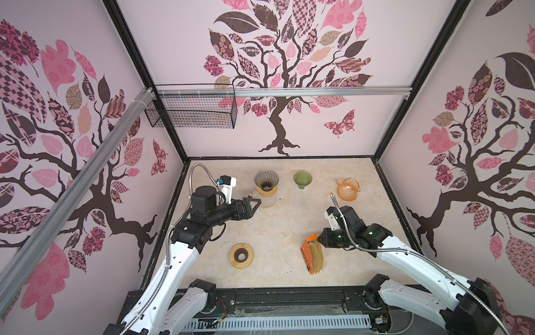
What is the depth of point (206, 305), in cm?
64.3
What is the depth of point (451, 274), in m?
0.446
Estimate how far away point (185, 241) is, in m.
0.495
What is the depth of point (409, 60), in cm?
88.1
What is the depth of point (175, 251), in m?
0.479
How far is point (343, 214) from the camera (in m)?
0.622
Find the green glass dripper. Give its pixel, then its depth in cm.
(302, 178), 107.5 cm
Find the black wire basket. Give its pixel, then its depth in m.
(215, 106), 0.962 m
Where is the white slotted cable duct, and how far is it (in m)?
(360, 320), 0.723 m
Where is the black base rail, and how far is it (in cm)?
(257, 302), 76.2 cm
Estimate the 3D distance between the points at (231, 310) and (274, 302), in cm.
15.9
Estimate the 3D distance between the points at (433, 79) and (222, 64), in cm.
90.0
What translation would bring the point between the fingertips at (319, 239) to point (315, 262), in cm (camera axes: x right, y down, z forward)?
-1.9, 8.9, -0.3
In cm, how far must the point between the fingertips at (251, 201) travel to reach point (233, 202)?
10.9
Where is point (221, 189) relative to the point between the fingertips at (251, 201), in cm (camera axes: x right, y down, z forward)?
-8.4, -4.9, -8.6
